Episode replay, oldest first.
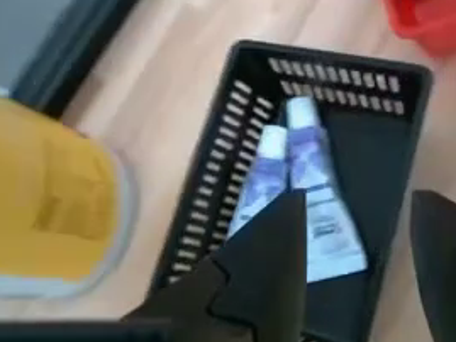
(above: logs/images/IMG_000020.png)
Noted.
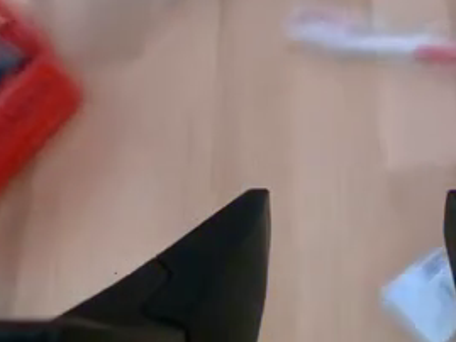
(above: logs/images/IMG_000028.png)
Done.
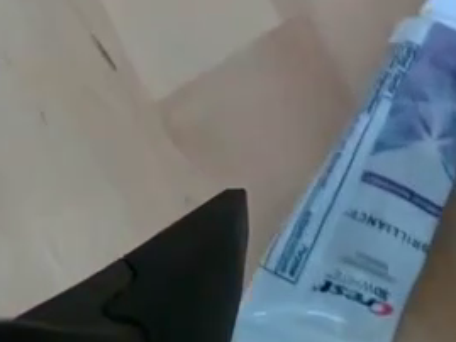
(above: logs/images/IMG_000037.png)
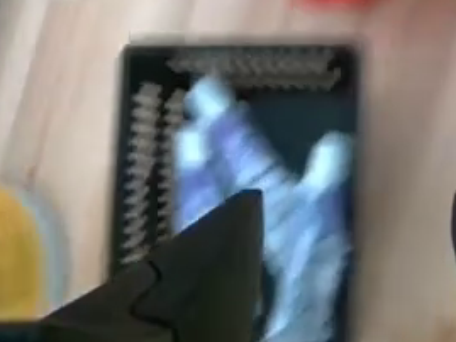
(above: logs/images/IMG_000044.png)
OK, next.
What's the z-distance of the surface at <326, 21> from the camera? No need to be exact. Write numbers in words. eleven inches
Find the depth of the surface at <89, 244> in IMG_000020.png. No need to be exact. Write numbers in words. thirteen inches
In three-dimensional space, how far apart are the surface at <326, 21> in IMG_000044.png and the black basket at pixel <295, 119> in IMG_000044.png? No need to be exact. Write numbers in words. two inches
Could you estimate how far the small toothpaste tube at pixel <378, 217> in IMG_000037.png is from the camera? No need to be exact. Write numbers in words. four inches
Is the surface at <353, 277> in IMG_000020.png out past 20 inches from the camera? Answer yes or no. no
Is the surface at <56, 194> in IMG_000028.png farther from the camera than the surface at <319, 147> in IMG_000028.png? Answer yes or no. yes
